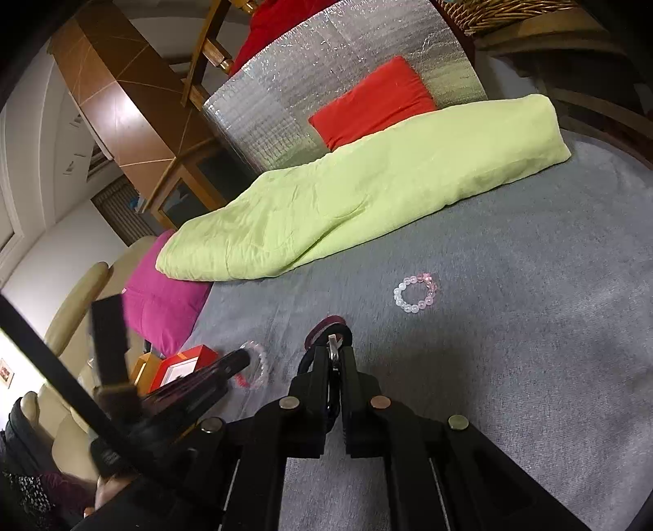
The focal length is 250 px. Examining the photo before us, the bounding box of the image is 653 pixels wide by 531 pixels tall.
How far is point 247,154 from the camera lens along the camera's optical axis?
0.922m

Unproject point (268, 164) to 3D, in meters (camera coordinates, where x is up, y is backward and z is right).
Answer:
(0.525, -0.959, -0.266)

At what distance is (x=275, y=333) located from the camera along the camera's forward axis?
1.110 feet

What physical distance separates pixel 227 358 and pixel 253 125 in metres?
0.960

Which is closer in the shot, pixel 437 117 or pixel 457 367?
pixel 457 367

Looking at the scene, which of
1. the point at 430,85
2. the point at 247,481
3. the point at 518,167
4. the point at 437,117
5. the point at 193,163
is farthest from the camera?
the point at 193,163

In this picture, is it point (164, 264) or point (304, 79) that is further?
point (304, 79)

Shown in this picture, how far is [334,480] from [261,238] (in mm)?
404

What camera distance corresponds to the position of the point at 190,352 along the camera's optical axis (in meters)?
0.398

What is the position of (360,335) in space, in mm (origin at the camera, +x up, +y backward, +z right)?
(-47, -243, 30)

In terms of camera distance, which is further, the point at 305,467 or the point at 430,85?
the point at 430,85

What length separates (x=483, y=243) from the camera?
0.731 ft

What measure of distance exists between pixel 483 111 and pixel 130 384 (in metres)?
0.476

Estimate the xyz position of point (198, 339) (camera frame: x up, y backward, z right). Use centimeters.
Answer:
(-11.2, -48.6, -28.8)

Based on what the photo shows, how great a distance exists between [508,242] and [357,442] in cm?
23.7

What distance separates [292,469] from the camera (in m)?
0.175

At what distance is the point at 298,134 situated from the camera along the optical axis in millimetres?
829

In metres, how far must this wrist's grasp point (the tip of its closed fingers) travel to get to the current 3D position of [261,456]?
0.079

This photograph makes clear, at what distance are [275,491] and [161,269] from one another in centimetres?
68.6

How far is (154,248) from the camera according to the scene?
2.266ft

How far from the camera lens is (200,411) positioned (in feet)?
0.417

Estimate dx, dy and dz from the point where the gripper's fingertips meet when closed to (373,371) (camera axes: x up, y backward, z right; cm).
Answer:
(-3.5, -7.6, 3.5)

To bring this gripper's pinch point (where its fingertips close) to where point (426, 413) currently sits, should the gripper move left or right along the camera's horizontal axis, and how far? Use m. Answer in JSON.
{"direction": "right", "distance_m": 0.067}

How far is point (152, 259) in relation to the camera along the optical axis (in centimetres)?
64.9

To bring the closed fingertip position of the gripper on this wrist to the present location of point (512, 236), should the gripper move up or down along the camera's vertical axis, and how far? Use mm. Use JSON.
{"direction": "up", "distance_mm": 89}

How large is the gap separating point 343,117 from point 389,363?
2.600 feet

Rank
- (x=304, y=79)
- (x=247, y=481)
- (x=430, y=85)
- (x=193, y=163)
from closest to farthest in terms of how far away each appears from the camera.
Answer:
(x=247, y=481)
(x=430, y=85)
(x=304, y=79)
(x=193, y=163)
